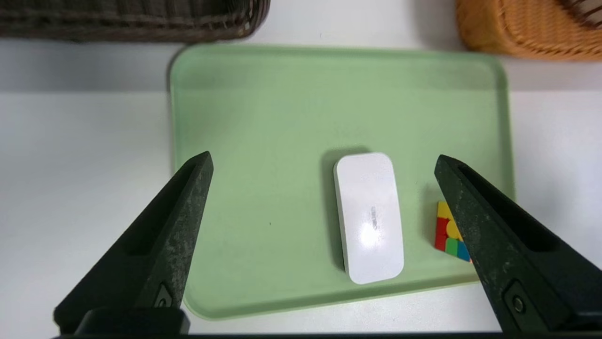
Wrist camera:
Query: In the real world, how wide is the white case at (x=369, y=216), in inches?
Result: About 2.5 in
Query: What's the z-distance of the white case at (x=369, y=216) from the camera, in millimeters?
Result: About 300 mm
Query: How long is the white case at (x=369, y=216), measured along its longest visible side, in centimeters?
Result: About 13.1 cm
